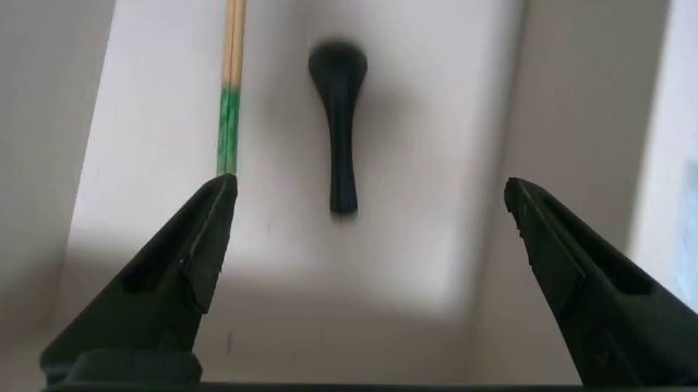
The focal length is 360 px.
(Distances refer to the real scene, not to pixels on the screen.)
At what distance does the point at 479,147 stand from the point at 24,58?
12.31 inches

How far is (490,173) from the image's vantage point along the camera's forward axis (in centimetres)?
29.0

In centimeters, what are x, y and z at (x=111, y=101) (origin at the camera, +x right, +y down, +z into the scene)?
(-18.5, -7.4, 27.6)

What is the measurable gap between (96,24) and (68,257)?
0.583ft

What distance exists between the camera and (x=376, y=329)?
0.965ft

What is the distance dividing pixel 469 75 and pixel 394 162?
9.3 cm

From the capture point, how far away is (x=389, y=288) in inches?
11.49

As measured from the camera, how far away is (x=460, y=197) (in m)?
0.29

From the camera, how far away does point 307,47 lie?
0.28m

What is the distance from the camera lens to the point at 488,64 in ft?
0.95

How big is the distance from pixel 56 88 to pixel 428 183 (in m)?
0.27

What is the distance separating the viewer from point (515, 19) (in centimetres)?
27.9

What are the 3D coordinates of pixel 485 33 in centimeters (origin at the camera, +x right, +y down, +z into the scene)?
(10.9, -13.0, 28.4)

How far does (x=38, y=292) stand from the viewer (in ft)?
0.85

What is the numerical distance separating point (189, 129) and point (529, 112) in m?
0.26

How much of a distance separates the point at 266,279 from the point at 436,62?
22.3cm

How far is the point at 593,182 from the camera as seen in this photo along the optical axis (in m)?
0.19

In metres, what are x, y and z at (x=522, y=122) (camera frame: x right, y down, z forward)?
(0.130, -0.055, 0.266)
